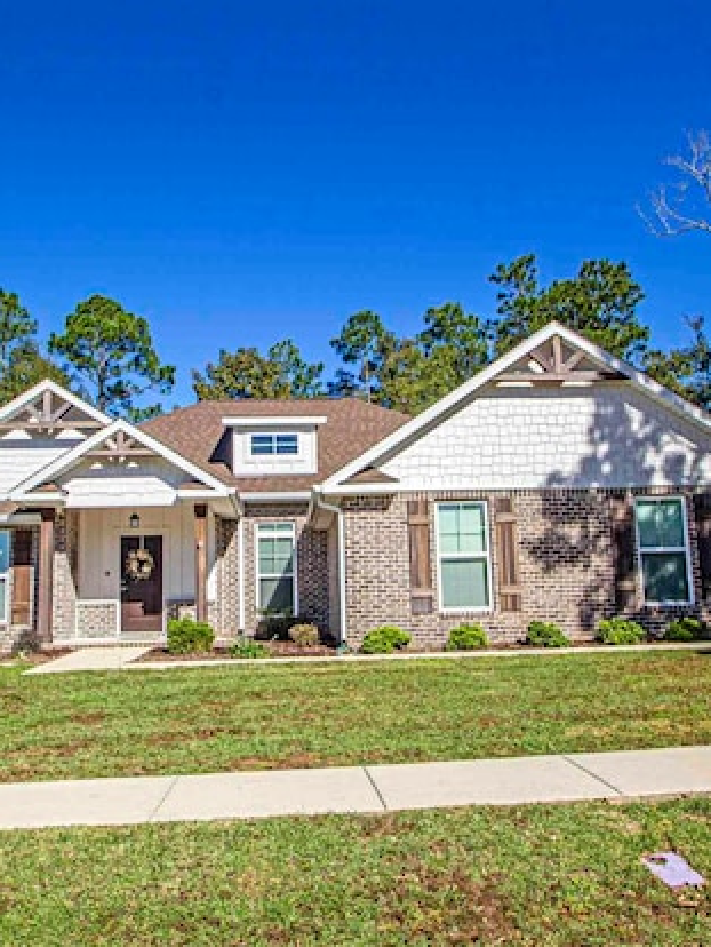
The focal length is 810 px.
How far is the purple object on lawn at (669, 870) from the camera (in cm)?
391.6
